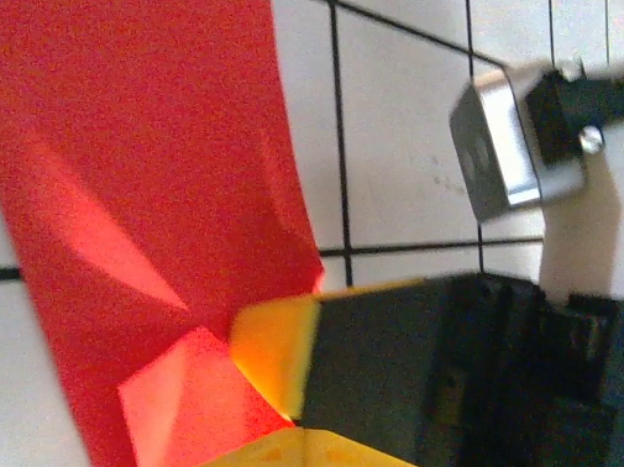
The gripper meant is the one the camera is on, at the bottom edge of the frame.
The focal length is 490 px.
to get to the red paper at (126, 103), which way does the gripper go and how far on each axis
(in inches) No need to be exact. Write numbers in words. Left by two inches, up by two inches, forward by three inches
